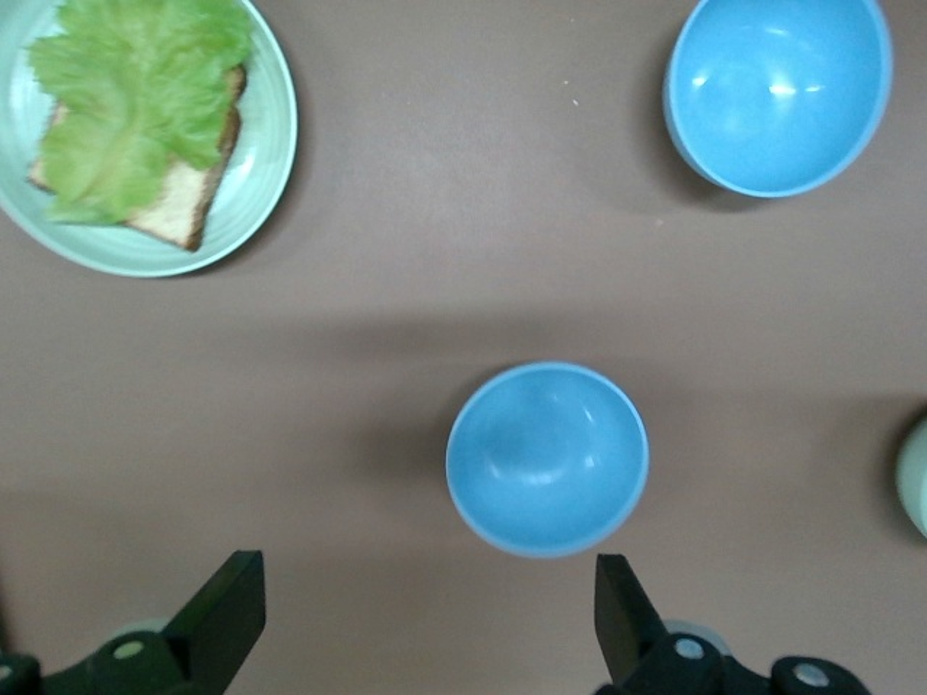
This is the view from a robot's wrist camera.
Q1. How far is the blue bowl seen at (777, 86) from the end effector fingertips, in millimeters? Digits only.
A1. 384

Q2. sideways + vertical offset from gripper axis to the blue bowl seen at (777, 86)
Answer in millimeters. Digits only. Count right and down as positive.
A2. (216, -222)

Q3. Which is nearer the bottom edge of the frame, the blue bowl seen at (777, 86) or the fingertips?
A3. the fingertips

